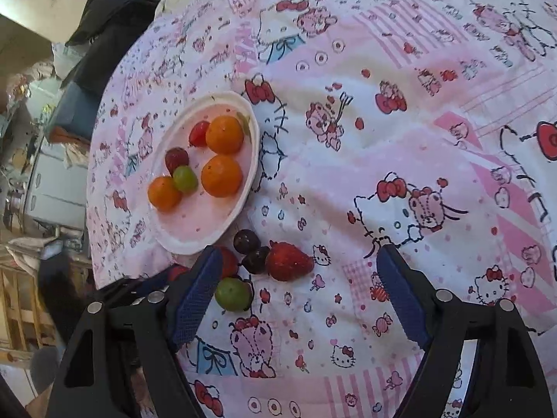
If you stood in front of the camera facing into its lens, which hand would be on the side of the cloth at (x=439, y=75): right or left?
left
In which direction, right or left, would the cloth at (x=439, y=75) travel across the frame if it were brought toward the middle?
left
